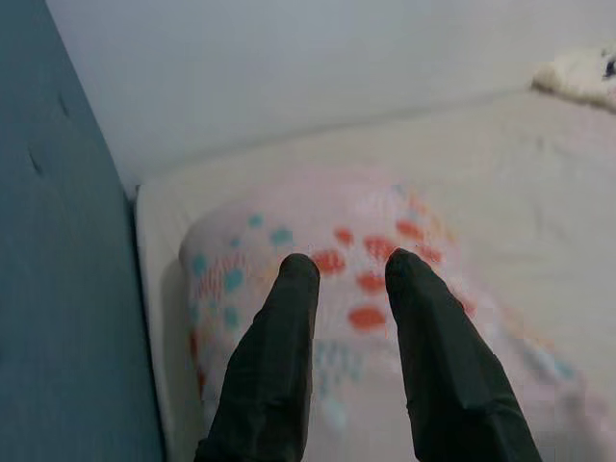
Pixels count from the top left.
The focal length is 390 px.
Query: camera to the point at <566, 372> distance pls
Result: 12.5 inches
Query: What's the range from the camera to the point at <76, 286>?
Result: 14.0 inches
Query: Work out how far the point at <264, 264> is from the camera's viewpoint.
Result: 16.5 inches
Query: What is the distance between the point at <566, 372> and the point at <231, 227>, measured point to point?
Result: 14.4 inches
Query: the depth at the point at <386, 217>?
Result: 18.4 inches
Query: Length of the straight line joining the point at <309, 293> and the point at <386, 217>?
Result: 15.3 inches
